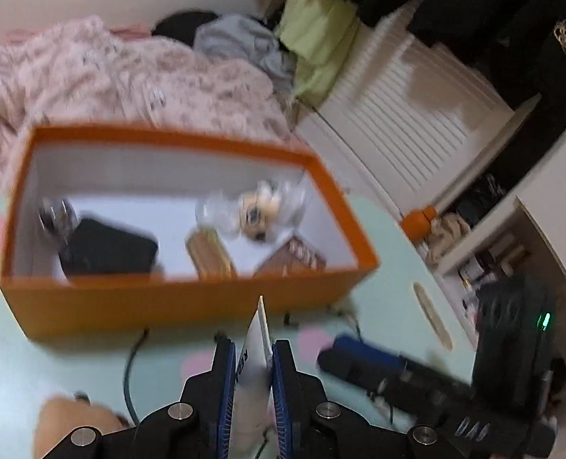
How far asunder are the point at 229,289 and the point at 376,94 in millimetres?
942

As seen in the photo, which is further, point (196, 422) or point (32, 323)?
point (32, 323)

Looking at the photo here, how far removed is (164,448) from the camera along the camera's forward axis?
54mm

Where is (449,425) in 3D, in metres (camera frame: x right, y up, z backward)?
(0.084, -0.090, -0.116)

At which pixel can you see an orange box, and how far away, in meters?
(180,288), 0.149 meters

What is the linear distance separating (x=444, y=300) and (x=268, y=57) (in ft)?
3.564

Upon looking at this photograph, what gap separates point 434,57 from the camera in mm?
740

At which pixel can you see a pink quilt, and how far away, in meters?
(108, 75), 0.518 meters

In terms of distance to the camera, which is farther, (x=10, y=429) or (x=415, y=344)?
(x=415, y=344)

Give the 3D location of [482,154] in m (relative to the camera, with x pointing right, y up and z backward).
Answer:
(0.517, 0.209, -0.687)

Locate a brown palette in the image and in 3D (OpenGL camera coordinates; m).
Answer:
(293, 254), at (0.009, -0.021, -0.259)

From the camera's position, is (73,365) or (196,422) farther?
(73,365)

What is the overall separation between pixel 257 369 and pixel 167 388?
9.2 centimetres

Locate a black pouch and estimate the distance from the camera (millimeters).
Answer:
[111, 247], 175 millimeters

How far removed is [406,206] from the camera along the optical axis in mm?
874

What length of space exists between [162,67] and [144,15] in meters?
0.427

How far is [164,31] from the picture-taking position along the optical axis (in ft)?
3.415

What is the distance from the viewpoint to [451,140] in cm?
74.6

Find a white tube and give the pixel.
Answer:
(256, 362)

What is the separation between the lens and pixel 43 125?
16.1cm

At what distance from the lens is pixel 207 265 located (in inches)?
8.80

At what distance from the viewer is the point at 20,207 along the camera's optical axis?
0.140 metres
